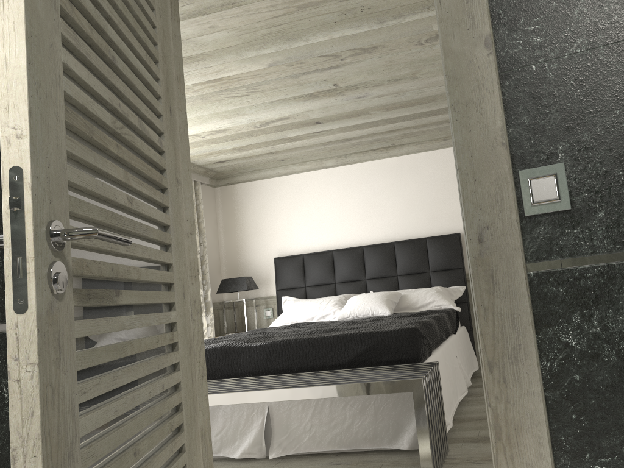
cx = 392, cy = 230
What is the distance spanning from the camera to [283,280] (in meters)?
6.75

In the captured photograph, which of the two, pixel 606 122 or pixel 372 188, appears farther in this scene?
pixel 372 188

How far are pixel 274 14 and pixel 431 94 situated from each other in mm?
1980

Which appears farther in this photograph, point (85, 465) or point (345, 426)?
point (345, 426)

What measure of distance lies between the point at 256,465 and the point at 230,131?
3193 mm

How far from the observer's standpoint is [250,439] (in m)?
3.65

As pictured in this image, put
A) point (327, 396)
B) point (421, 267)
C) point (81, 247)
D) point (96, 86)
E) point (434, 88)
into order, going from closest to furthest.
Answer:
point (81, 247), point (96, 86), point (327, 396), point (434, 88), point (421, 267)

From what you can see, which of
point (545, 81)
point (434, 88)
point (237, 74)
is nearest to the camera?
point (545, 81)

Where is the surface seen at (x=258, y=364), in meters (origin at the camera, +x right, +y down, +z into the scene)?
(-0.94, 0.95, 3.77)

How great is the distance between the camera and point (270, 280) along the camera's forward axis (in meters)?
6.95

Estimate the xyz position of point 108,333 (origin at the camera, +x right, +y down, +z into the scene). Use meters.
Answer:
(-0.69, 0.25, 1.29)

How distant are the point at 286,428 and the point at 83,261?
9.16ft

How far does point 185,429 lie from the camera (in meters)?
1.77

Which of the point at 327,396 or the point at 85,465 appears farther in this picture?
the point at 327,396

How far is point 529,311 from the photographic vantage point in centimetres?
145

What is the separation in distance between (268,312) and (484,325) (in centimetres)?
575

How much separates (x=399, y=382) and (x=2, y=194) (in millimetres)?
2244

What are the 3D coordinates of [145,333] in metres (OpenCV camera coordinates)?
(-0.71, 0.30, 1.54)

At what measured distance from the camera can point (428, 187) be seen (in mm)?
6557

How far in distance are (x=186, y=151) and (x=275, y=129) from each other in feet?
11.1

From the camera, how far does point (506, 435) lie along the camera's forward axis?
4.76ft

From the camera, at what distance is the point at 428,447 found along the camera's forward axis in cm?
282

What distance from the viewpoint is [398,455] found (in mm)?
3394
